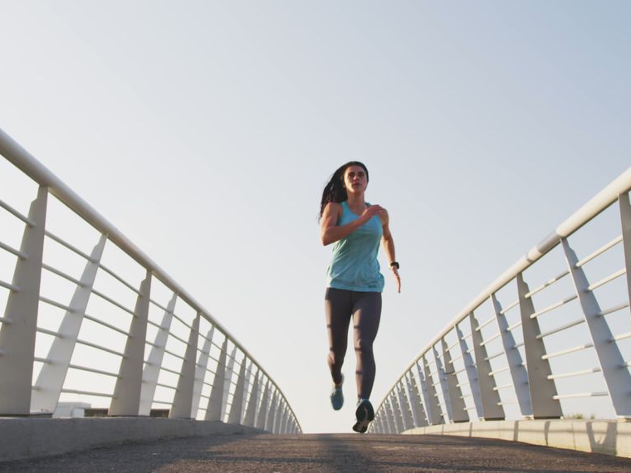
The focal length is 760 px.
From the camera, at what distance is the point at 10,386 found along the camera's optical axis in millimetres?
3741

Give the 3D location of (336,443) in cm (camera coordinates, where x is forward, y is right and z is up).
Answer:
(531, 15, -145)

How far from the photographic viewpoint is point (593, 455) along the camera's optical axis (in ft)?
12.5

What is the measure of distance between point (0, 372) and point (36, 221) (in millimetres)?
824

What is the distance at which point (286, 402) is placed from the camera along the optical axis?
2181 centimetres

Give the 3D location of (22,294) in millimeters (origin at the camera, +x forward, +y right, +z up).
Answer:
(3921, -1506, -296)

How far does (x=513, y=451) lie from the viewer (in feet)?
14.3

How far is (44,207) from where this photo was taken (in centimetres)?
416

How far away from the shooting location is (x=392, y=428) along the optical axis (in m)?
17.4

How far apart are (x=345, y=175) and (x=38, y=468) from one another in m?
2.69

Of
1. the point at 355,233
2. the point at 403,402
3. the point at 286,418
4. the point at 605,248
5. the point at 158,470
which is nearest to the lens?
the point at 158,470

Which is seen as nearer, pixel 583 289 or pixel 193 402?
pixel 583 289

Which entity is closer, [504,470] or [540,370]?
[504,470]

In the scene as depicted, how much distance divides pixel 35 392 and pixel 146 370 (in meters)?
2.41

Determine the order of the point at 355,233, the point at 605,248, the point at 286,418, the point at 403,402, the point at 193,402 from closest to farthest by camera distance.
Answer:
the point at 605,248 < the point at 355,233 < the point at 193,402 < the point at 403,402 < the point at 286,418

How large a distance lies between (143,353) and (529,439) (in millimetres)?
2959

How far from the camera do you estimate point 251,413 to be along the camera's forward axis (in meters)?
13.0

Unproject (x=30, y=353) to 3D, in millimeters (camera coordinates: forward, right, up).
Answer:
(3857, -1440, -589)

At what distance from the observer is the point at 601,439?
385cm

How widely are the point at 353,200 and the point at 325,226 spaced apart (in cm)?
29

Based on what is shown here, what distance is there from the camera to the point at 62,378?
14.4 ft

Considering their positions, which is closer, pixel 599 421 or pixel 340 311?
pixel 599 421

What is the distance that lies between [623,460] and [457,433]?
16.1ft
